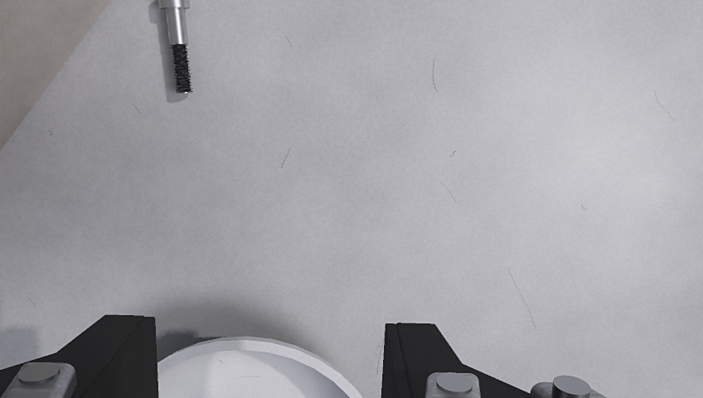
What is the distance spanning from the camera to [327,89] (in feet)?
0.523

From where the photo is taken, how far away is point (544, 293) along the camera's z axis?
177 millimetres

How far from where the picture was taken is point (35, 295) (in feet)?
0.563

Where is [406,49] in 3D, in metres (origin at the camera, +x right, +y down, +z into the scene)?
(0.015, -0.042, 0.157)

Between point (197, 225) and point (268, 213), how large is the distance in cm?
2.1

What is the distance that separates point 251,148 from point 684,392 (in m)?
0.163

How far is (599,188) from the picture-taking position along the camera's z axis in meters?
0.169

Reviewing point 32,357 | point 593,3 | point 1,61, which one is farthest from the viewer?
point 32,357

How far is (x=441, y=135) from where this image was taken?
0.164 meters

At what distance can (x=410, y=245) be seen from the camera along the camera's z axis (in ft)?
0.564

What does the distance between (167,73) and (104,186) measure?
3.8cm

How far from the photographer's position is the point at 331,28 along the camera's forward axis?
155 mm

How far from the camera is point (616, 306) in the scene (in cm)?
17.9

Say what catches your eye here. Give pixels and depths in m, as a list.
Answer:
- bolt (178, 41): 0.149 m

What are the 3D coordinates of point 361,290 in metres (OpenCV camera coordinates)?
(0.003, 0.028, 0.175)

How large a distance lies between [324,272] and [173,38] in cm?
7.9

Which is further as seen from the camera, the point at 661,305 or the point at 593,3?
the point at 661,305

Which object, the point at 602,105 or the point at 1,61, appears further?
the point at 602,105
